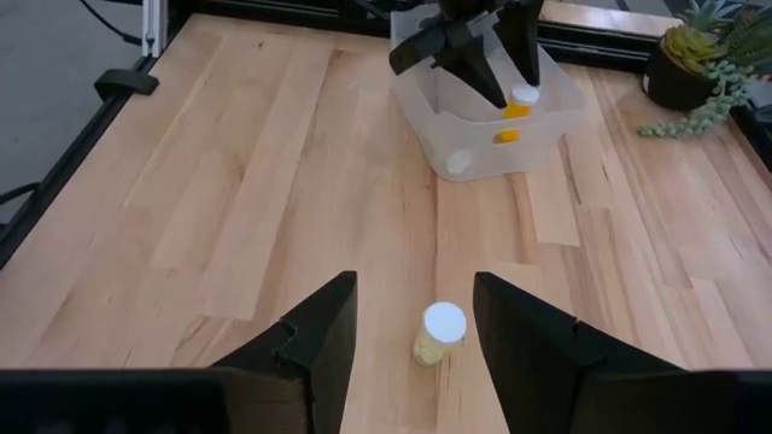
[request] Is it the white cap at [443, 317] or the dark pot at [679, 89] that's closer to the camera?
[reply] white cap
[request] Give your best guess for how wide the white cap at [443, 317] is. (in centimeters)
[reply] 2.6
